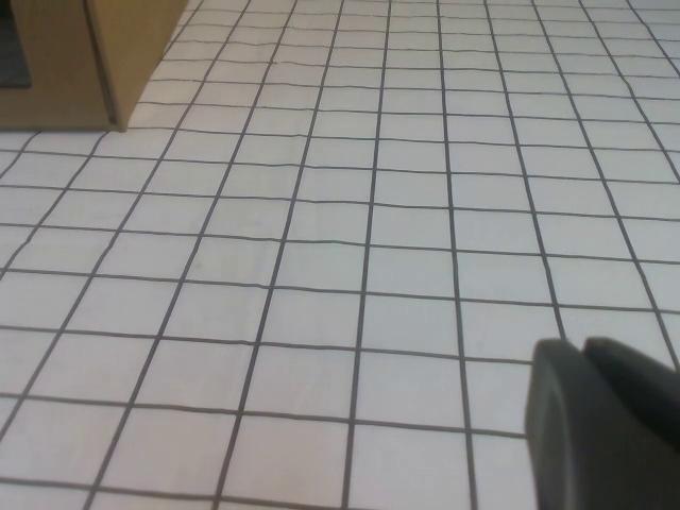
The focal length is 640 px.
Looking at this photo, is the spot at pixel <562, 407> or the spot at pixel <519, 17> farther from where the picture was taken? the spot at pixel <519, 17>
Looking at this photo, is the spot at pixel <134, 390> or the spot at pixel <601, 183> farther from where the picture was taken? the spot at pixel <601, 183>
Looking at this photo, is the spot at pixel <636, 39> or the spot at pixel <616, 277> farther from where the picture was taken? the spot at pixel <636, 39>
The spot at pixel <601, 183> to the spot at pixel <134, 390>, how far? Answer in centimetres. 29.8 cm
What's the depth to the spot at pixel <308, 247>? Answer in centimetres. 35.6 cm
Straight-line distance, the spot at pixel <308, 247> to the spot at pixel <616, 277>? Answer in centimetres. 16.2 cm
